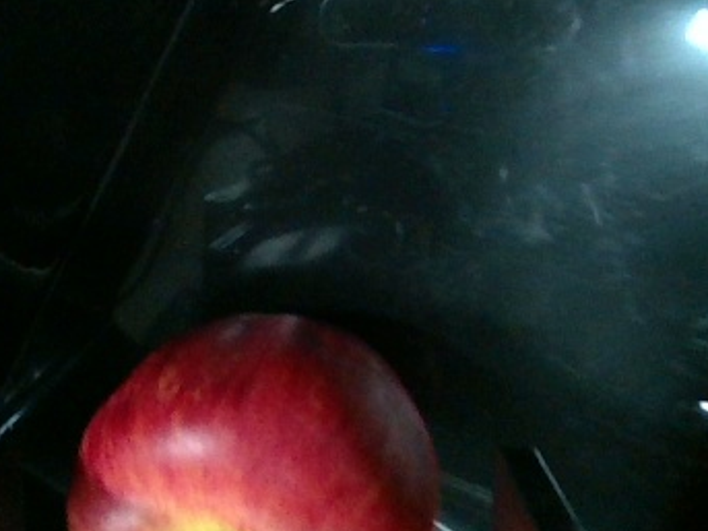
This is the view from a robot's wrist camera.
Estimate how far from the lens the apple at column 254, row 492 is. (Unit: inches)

Approximately 5.3 inches.

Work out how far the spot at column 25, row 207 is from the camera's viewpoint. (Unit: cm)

Approximately 15.9 centimetres.

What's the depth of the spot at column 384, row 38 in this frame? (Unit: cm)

Approximately 17.3 centimetres.

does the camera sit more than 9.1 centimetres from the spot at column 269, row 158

Yes.

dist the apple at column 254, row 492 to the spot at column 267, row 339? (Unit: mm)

Approximately 29 millimetres.

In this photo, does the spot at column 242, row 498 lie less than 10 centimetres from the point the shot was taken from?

No.

